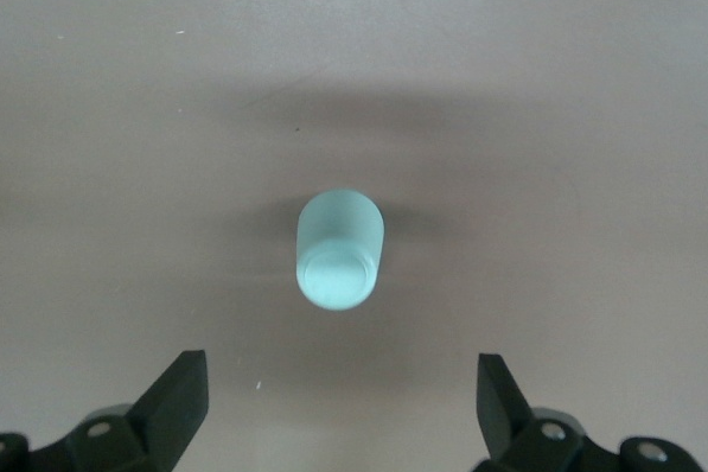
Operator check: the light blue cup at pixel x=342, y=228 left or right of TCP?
left
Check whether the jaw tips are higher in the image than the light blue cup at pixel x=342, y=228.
no
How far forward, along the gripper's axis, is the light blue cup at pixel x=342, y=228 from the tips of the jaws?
0.166m
